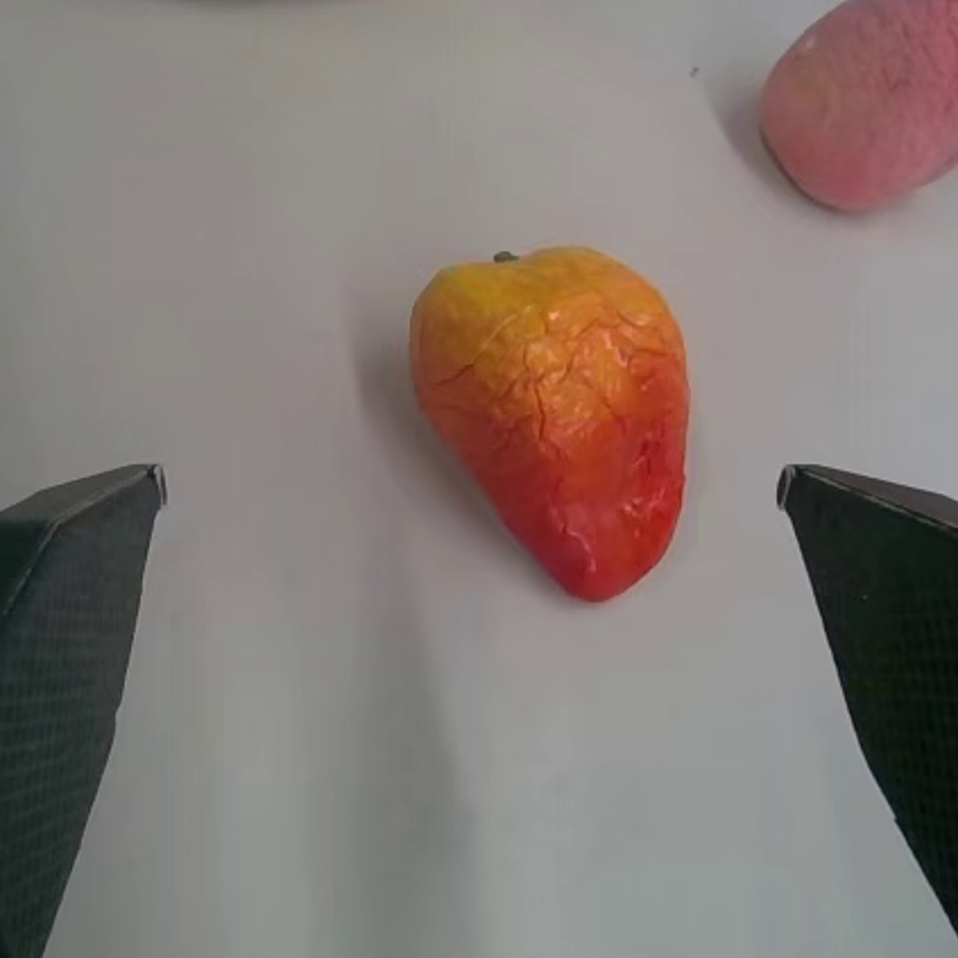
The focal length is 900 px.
The width of the orange-yellow fruit at (546, 356) is 5 cm.
